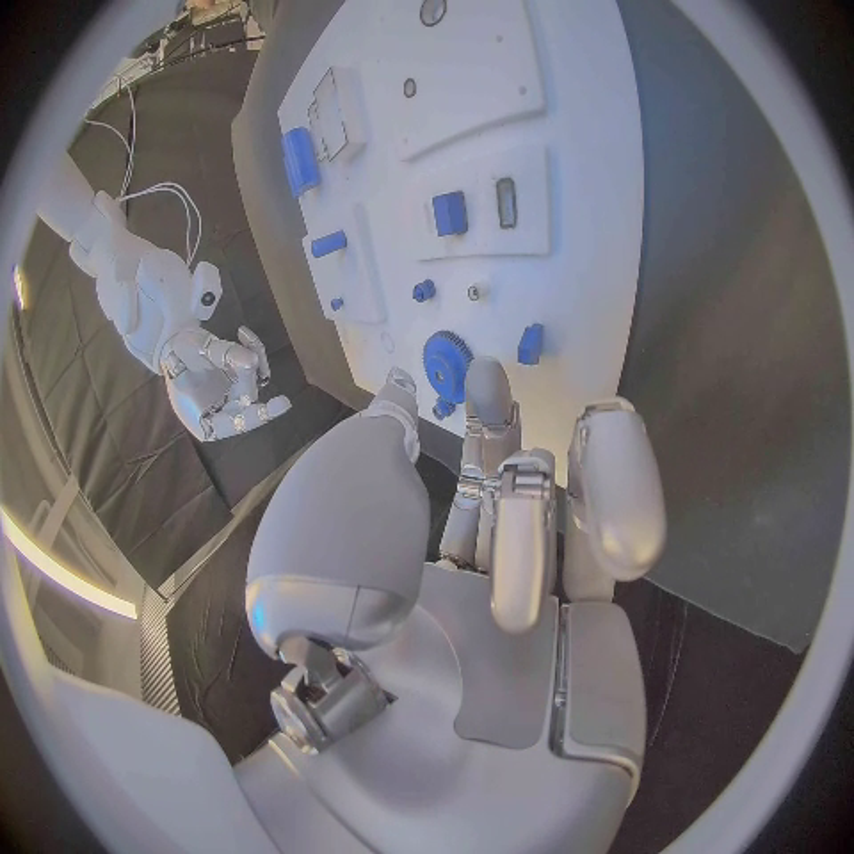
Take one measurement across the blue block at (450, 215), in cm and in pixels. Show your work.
True span ≈ 2.2 cm
Edge pixels: (447, 194), (453, 234)
Apparent span = √((453 - 447)² + (234 - 194)²) = 40 px
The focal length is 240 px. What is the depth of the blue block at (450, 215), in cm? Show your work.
Distance = focal length · true span / apparent span = 240 · 2.2 / 40 = 13.2 cm
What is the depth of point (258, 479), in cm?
114.6
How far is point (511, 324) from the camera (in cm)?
16.8
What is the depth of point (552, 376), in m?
0.165
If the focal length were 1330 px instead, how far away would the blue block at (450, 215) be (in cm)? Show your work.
Distance = focal length · true span / apparent span = 1330 · 2.2 / 40 = 73.2 cm
